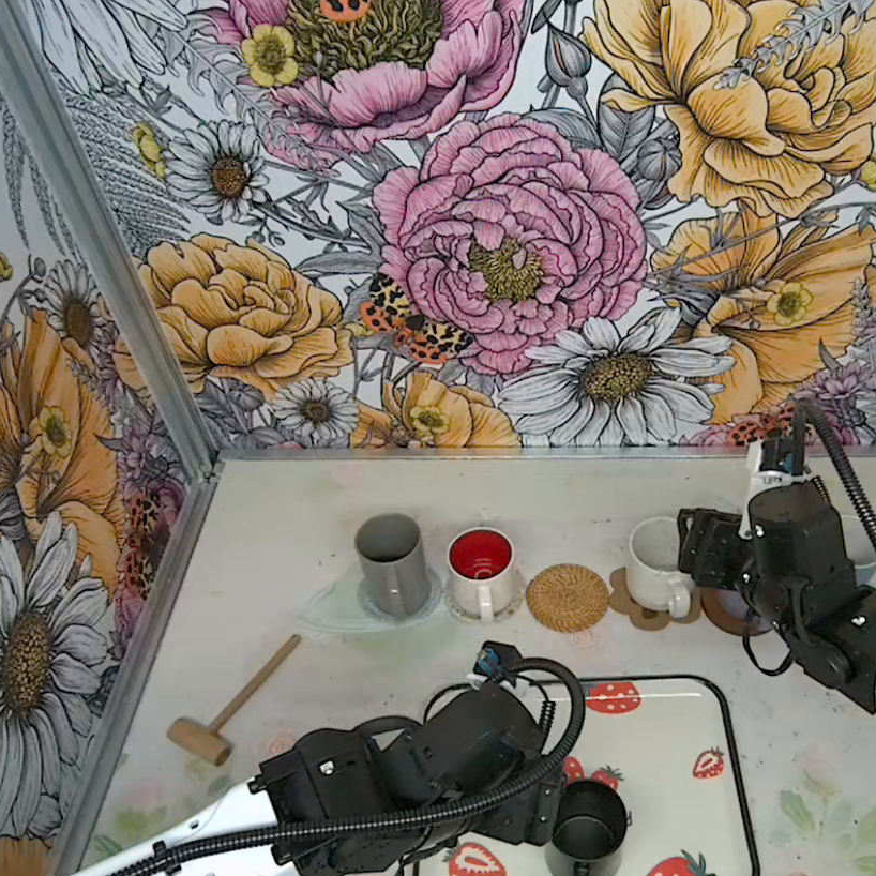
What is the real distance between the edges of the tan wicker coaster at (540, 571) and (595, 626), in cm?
10.8
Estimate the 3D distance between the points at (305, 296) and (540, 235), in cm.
32.6
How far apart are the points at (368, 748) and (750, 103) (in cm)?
79.2
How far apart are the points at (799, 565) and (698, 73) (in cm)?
58.3
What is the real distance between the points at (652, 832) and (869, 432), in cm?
74.2
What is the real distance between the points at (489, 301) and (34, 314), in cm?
52.4
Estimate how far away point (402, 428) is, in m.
1.260
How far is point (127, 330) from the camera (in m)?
1.066
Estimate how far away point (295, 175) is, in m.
0.957
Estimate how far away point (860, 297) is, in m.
1.086
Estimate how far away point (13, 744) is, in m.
0.847
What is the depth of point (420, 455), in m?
1.280
